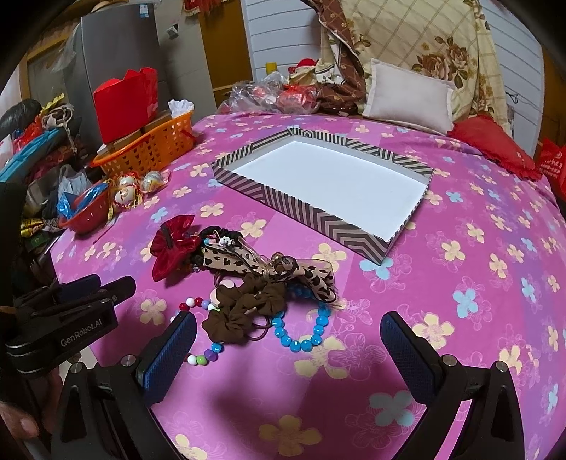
[request] For this image, determine the depth of the orange basket near <148, 148>. Use a full sentence.
[reply] In camera coordinates, the orange basket near <148, 148> has a depth of 426 millimeters.
[request] Can you measure the red bow clip near <172, 247> to the brown scrunchie near <244, 304>? Use a full sentence.
[reply] The red bow clip near <172, 247> and the brown scrunchie near <244, 304> are 120 millimeters apart.
[request] How far does the red bow clip near <172, 247> lie from the point of view of this shot? Use a full sentence.
[reply] The distance from the camera to the red bow clip near <172, 247> comes out to 227 millimeters.
